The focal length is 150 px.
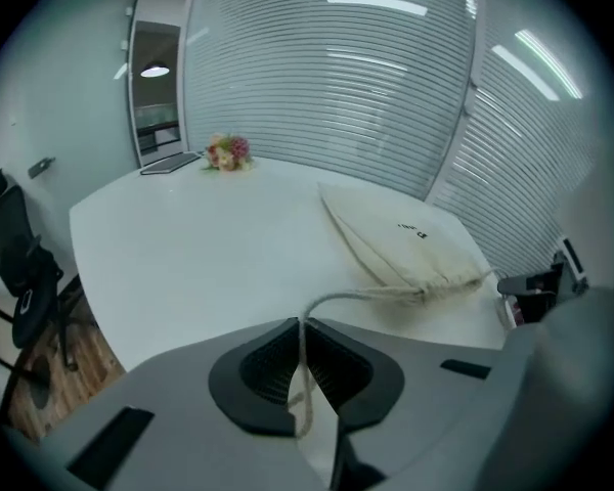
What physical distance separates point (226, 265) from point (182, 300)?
0.202 feet

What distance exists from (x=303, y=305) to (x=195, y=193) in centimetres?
32.0

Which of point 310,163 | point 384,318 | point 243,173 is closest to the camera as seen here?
point 384,318

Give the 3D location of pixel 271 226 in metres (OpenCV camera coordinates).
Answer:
(-0.054, -0.029, 0.233)

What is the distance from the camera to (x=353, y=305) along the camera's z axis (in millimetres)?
152

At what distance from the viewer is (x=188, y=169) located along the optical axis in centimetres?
39.2

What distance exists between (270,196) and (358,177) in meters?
0.348

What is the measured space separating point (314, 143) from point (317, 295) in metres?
0.511

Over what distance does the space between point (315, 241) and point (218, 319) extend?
0.508 feet

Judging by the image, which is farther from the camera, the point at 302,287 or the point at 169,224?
the point at 169,224

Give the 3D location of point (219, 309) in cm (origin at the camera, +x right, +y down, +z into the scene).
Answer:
(-8.3, 6.2, 13.0)

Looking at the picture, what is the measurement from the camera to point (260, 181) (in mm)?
355

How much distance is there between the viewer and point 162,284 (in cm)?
13.2

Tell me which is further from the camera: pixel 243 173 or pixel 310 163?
pixel 310 163

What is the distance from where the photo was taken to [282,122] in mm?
452

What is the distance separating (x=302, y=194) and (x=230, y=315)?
27.4 centimetres

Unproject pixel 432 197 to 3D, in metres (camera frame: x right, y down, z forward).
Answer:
(0.420, -0.156, 0.424)

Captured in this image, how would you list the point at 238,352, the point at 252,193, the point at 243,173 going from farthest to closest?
1. the point at 243,173
2. the point at 252,193
3. the point at 238,352

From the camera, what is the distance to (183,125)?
545 millimetres

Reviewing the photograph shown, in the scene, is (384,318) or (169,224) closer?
(384,318)

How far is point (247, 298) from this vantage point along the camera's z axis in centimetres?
14.4

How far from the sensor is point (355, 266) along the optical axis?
196 mm

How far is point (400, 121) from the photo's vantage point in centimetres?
34.5
